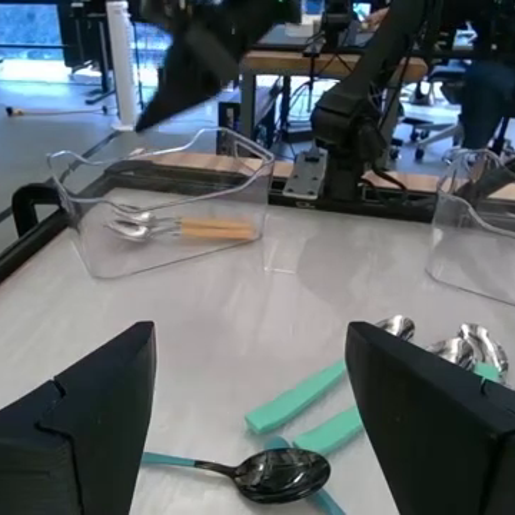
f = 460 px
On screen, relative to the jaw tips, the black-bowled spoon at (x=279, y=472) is lower.
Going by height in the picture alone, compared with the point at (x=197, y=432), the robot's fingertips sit higher.
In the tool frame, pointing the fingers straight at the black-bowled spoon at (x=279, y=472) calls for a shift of 4 cm to the right and 18 cm down.
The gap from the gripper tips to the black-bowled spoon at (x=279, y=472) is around 23 cm.
